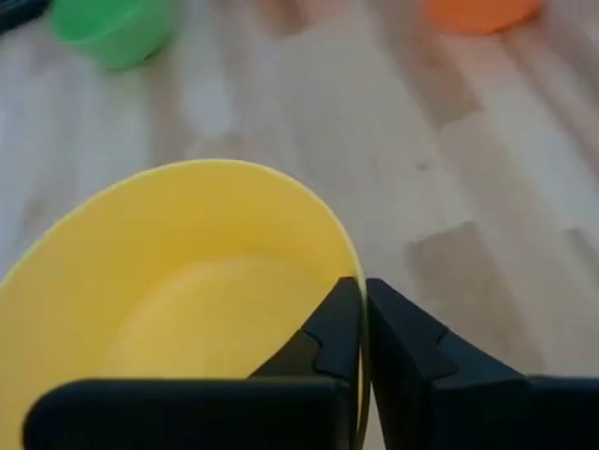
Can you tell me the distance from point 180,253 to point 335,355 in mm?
109

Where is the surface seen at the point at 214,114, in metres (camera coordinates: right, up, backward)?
(-0.073, 0.095, -0.353)

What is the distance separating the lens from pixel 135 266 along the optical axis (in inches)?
6.12

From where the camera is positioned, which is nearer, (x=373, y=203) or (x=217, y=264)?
(x=217, y=264)

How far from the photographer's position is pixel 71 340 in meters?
0.142

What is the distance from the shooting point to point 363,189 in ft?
0.908

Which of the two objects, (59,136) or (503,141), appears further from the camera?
(59,136)

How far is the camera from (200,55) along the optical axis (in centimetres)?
39.5

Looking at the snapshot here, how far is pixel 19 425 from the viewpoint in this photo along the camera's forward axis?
0.400 feet

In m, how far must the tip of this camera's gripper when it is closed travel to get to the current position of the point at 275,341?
0.050

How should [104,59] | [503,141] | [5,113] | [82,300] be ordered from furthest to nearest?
1. [5,113]
2. [104,59]
3. [503,141]
4. [82,300]

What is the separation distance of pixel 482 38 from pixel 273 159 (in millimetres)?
186

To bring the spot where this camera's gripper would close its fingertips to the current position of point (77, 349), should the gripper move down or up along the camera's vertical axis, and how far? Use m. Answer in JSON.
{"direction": "down", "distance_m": 0.023}

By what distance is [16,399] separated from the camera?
0.406 feet

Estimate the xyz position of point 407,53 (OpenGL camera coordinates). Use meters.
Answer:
(0.087, 0.137, -0.318)

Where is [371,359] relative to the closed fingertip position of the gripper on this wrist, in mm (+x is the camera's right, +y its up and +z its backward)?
(-1, -11, 17)

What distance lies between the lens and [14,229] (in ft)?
1.198

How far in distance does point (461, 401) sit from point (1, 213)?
44.1 cm

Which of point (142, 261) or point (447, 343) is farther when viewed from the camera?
point (142, 261)

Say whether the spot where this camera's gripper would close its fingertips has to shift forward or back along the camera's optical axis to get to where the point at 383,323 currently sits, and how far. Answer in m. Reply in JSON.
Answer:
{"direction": "back", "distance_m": 0.028}

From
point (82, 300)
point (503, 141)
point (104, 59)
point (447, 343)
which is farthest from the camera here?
point (104, 59)

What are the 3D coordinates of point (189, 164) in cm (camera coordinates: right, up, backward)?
(-3.7, 2.0, -13.9)

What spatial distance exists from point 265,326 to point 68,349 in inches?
2.62

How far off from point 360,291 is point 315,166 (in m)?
0.209

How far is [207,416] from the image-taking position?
36 mm

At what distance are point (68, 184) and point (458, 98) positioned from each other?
1.100 ft

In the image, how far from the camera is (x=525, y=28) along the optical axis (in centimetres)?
29.3
